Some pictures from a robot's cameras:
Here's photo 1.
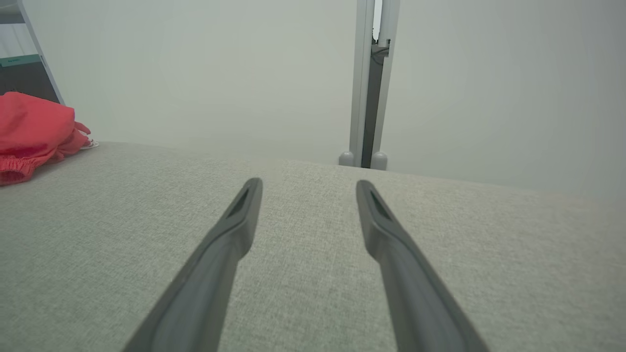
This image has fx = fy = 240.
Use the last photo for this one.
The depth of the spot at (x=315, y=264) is 16 cm.
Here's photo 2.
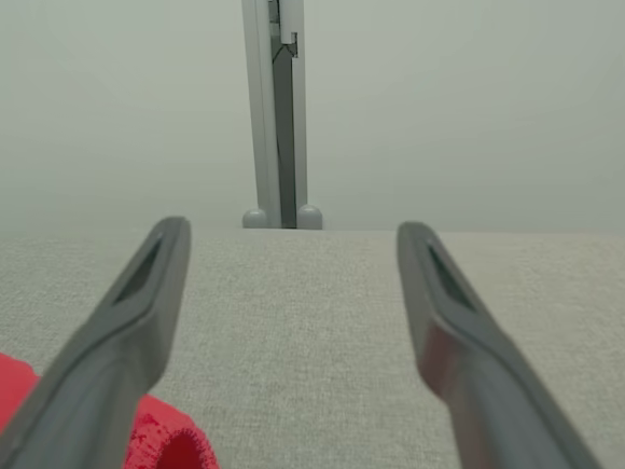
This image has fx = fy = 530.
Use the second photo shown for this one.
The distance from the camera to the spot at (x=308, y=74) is 72 cm.
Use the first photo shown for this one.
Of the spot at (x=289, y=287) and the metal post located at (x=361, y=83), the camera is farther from the metal post located at (x=361, y=83).
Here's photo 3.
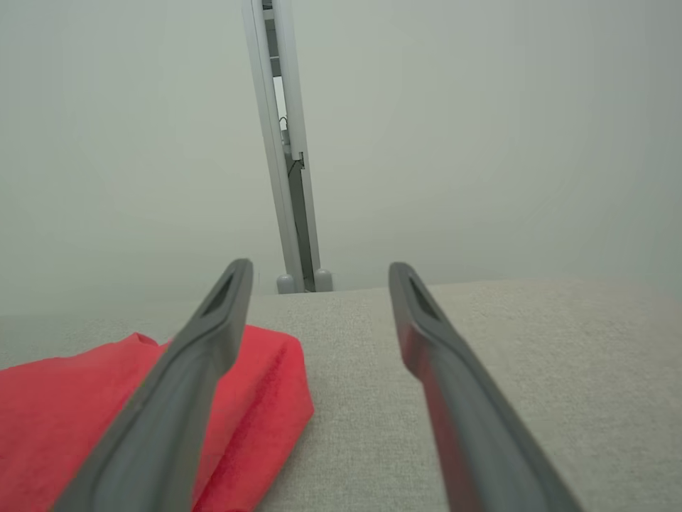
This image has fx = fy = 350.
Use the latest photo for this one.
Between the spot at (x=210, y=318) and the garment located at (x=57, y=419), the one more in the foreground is the spot at (x=210, y=318).
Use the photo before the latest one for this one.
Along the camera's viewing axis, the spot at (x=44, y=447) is 6 cm out.
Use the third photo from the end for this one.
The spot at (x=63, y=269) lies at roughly 16 cm from the camera.
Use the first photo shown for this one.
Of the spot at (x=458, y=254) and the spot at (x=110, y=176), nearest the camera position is the spot at (x=458, y=254).
